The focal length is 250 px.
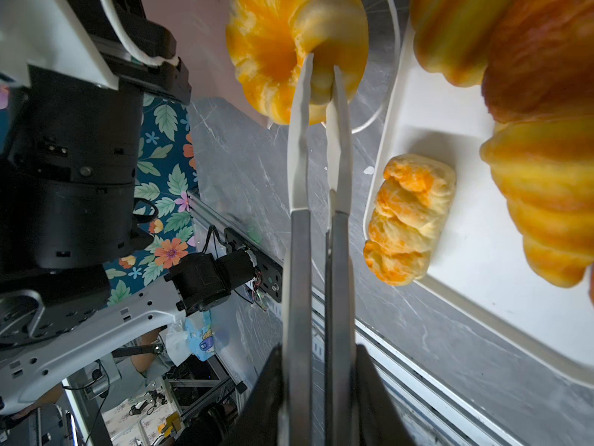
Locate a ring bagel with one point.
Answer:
(282, 50)

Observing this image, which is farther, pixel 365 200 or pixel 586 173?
pixel 365 200

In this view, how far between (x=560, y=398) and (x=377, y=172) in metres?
0.232

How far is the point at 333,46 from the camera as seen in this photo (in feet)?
0.416

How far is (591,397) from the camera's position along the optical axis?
17.3cm

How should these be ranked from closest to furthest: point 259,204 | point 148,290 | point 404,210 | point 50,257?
point 50,257 → point 404,210 → point 148,290 → point 259,204

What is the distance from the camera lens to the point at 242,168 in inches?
18.35

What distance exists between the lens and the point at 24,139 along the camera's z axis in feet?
0.447

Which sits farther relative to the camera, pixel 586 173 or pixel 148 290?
pixel 148 290

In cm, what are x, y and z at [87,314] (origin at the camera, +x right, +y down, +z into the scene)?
(-15.4, 6.3, 20.0)

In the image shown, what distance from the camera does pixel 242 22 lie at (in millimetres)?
144

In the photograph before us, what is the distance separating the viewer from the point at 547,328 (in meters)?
0.180

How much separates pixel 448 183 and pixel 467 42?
84 millimetres

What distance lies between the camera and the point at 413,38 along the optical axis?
19.1 cm

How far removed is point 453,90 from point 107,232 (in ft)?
0.856

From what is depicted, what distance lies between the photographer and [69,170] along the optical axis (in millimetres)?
144

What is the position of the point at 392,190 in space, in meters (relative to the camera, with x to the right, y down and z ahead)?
(0.079, -0.025, 0.199)

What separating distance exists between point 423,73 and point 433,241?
130 mm
